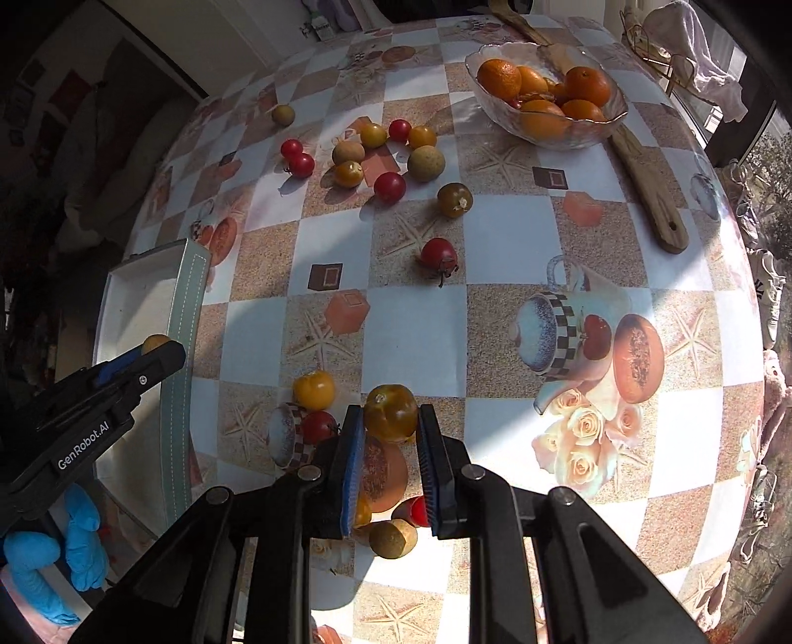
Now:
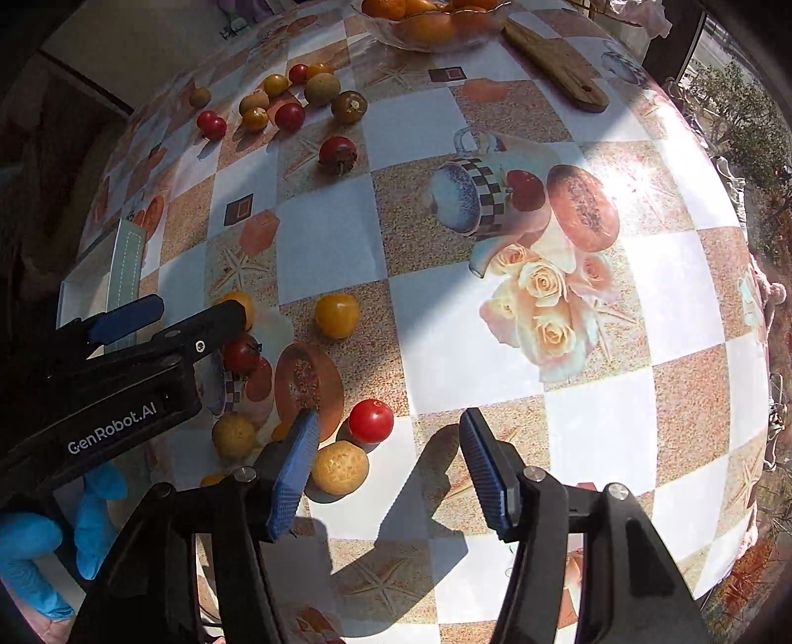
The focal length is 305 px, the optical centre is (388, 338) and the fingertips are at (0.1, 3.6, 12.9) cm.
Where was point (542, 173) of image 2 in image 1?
[614, 322]
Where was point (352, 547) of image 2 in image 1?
[382, 590]
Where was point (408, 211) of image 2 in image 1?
[495, 338]
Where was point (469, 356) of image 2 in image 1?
[515, 475]
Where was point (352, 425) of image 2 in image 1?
[412, 511]
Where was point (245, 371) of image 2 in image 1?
[319, 441]
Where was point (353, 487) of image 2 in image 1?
[403, 553]
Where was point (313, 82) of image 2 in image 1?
[419, 156]
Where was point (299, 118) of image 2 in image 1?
[399, 193]
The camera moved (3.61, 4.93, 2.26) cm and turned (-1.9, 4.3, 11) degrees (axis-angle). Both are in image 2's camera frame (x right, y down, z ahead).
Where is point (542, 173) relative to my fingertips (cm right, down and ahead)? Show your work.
In image 1: (614, 322)
Lens distortion: too large to triangulate
Estimated depth ≈ 13.1 cm
Right of the camera ≈ 8.3 cm
Down from the camera ≈ -8.8 cm
From the fingertips = (right, down, depth) - fingertips = (8.3, -8.8, 13.1) - (0.1, 3.6, 12.9) = (8.2, -12.4, 0.2) cm
Is that point where the fingertips would close? no
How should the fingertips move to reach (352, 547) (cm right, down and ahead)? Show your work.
In image 1: (382, 590)
Lens distortion: too large to triangulate
Estimated depth ≈ 13.6 cm
Right of the camera ≈ -2.0 cm
Down from the camera ≈ 11.3 cm
From the fingertips = (right, down, depth) - fingertips = (-2.0, 11.3, 13.6) - (0.1, 3.6, 12.9) = (-2.1, 7.7, 0.7) cm
Is that point where the fingertips would close? no
